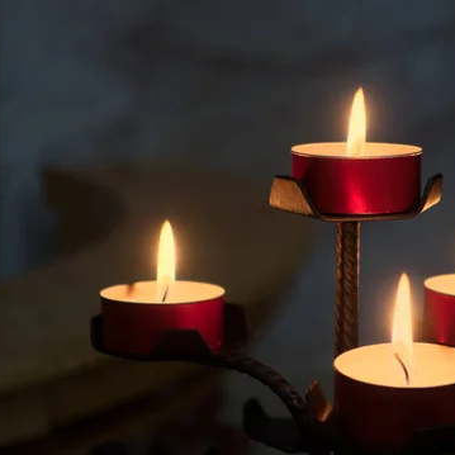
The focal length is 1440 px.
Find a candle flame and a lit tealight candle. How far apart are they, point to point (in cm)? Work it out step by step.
Candle flame: pixel (403, 325), depth ≈ 38.9 cm
Lit tealight candle: pixel (406, 387), depth ≈ 36.4 cm
Difference across the image ≈ 1.5 cm
Depth difference = 38.9 - 36.4 = 2.5 cm
Straight-line distance = sqrt(difference across the image^2 + depth difference^2) = sqrt(1.5^2 + 2.5^2) = 2.9 cm
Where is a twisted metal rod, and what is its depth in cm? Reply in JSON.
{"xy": [346, 287], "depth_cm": 42.7}
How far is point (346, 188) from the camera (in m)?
0.40
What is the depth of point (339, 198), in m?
0.40
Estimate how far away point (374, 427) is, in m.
0.36
